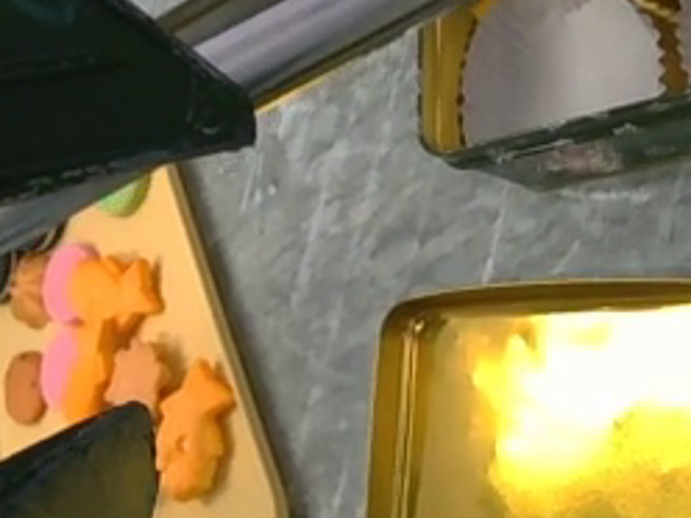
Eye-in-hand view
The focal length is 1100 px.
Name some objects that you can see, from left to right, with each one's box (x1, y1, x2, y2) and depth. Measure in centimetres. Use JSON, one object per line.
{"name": "brown round cookie", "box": [3, 351, 47, 426], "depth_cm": 61.2}
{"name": "orange cookie", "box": [8, 253, 50, 329], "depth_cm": 61.8}
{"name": "pink round cookie", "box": [39, 326, 81, 409], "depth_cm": 58.5}
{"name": "pink round cookie", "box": [42, 242, 98, 323], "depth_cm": 59.1}
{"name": "orange cookie", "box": [59, 320, 120, 423], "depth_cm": 55.5}
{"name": "orange cookie", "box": [67, 256, 164, 334], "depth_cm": 55.1}
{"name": "orange cookie", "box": [106, 343, 173, 418], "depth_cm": 53.0}
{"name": "orange cookie", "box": [156, 362, 237, 501], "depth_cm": 49.8}

